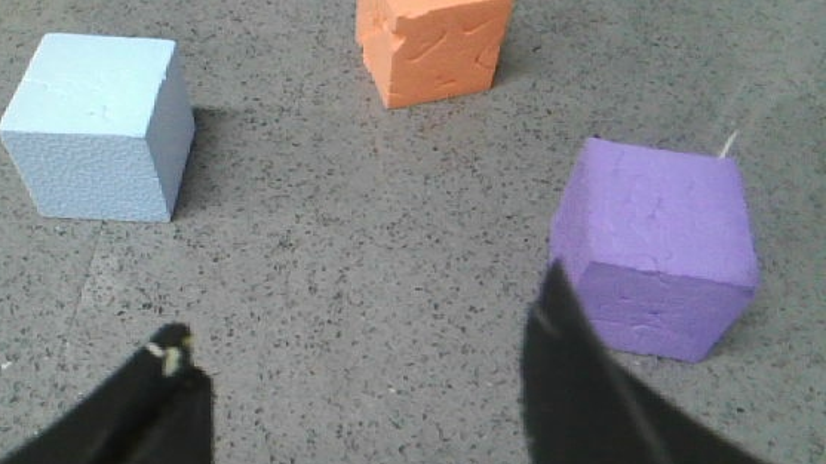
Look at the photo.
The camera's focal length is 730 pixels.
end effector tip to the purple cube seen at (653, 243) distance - 7.0 inches.
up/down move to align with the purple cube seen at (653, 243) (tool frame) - 1.7 inches down.
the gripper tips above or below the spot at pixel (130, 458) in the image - Above.
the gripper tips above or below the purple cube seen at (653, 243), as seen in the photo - Below.
